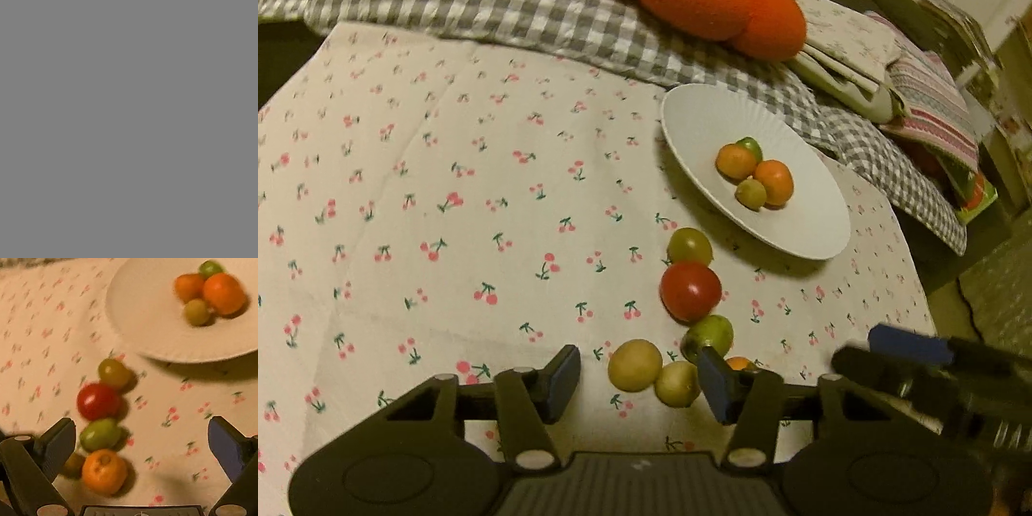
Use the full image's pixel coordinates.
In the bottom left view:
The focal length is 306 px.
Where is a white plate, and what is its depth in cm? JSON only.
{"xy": [142, 296], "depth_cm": 33.3}
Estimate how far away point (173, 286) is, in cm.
34.5
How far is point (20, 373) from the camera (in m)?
0.345
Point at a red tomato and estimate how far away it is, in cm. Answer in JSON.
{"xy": [97, 400], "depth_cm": 25.5}
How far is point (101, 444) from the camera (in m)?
0.238
